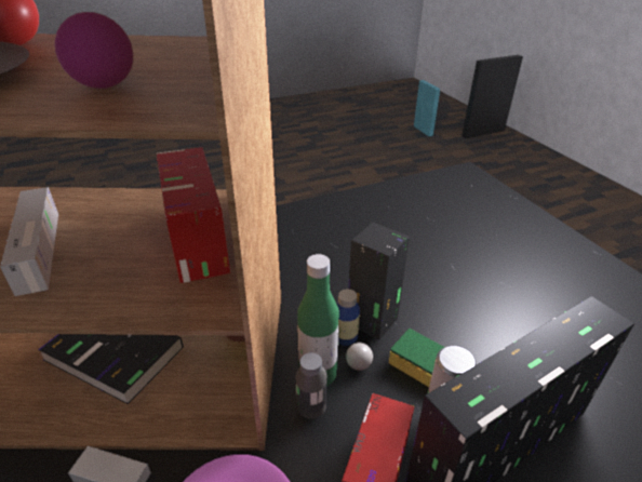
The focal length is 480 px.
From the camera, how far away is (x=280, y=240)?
1072 mm

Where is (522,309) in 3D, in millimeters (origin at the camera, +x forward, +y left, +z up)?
(899, -380, -129)

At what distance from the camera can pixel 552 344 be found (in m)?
0.574

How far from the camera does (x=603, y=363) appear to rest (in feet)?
2.038

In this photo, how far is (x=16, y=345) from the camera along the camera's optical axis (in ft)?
2.667

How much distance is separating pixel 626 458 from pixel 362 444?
38.3 cm

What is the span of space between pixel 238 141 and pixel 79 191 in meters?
0.447

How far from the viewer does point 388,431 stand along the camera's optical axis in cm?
60.9

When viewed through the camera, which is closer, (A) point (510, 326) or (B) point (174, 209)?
(B) point (174, 209)

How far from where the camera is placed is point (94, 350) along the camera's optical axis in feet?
2.530

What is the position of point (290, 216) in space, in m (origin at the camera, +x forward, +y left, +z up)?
(1.150, 0.073, 0.058)

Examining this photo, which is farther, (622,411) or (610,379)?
(610,379)

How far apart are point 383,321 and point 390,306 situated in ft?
0.095

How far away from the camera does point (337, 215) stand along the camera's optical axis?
1156 millimetres

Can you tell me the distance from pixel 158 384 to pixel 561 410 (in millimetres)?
584

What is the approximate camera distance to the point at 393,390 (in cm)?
75.0

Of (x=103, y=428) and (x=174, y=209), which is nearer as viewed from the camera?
(x=174, y=209)

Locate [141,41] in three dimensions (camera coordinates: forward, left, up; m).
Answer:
(0.616, 0.228, 0.253)

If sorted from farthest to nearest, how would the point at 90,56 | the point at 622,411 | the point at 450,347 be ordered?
1. the point at 622,411
2. the point at 450,347
3. the point at 90,56

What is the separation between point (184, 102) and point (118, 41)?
3.08 inches

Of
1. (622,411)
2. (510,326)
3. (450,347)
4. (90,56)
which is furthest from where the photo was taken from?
(510,326)

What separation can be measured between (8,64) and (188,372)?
1.602 ft

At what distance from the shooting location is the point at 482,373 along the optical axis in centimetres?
53.8
